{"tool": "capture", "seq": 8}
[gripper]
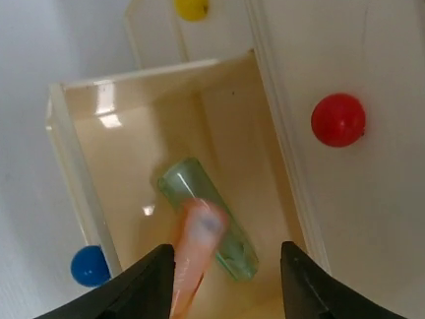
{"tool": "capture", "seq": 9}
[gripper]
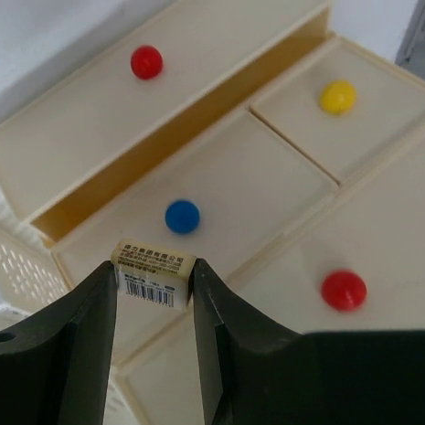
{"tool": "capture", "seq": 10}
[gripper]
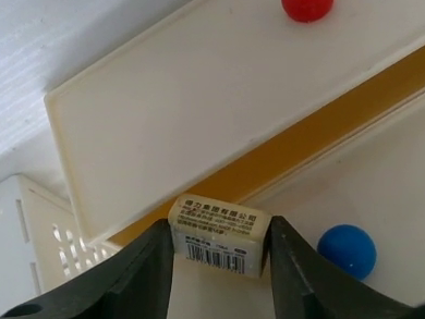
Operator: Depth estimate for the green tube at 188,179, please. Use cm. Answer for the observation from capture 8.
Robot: 22.1
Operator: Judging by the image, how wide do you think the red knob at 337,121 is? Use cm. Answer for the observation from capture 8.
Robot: 1.9
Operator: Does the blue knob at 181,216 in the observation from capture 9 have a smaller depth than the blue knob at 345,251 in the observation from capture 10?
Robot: No
